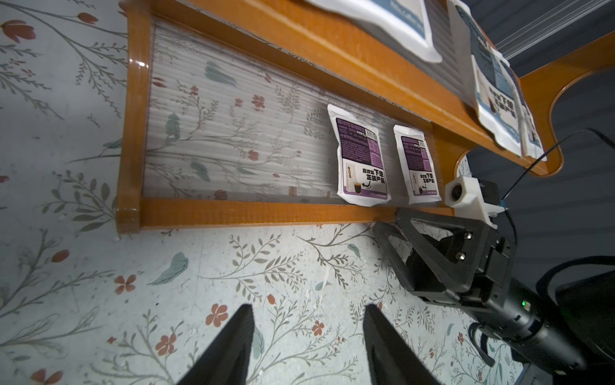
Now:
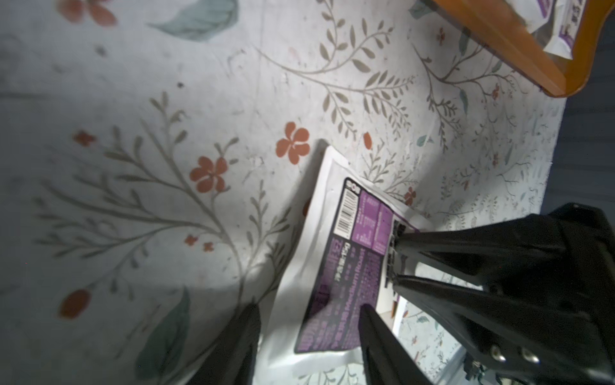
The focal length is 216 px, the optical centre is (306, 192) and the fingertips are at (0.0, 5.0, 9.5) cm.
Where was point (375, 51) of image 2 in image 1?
[270, 250]
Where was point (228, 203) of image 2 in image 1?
[175, 359]
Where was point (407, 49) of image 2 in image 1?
[294, 240]
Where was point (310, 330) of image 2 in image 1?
out of view
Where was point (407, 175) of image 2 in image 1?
[311, 313]
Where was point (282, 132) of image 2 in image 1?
[210, 310]
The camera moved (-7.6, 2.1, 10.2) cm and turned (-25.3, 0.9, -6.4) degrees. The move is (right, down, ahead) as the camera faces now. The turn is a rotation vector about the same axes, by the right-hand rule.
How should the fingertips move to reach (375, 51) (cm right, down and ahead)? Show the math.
In image 1: (270, 250)
Lens distortion: small
Corrected for the turn = (270, 250) rotated by (25.3, -0.9, 6.4) degrees = (266, 149)
Shift in x = 266 - 375 = -109 px
Pixels from centre = 266 - 306 = -40 px
Depth = (focal length × move right - pixels from centre × move ahead) / shift = (216 × (-7.6) - (-40) × 10.2) / (-109) = (-1641.6 - (-408)) / (-109) = -1233.6 / (-109) = 11.3 cm
Right of the camera ≈ 3.6 cm
Down from the camera ≈ -6.9 cm
Offset = (right, down, depth) - fingertips = (3.6, -6.9, 11.3) - (0.0, 5.0, 9.5) = (3.6, -11.9, 1.8) cm
Between the fingers? no
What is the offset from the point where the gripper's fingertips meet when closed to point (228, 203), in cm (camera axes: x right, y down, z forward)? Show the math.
In image 1: (175, 359)
Lens distortion: small, but non-square pixels can throw off triangulation
Estimated depth ≈ 8.2 cm
Right of the camera = (x - centre x) × depth / focal length = (228 - 306) × 8.2 / 216 = -3.0 cm
Down from the camera = (y - centre y) × depth / focal length = (203 - 192) × 8.2 / 216 = 0.4 cm
Offset = (right, down, depth) - fingertips = (-3.0, 0.4, 8.2) - (0.0, 5.0, 9.5) = (-3.0, -4.6, -1.3) cm
Between the fingers? no
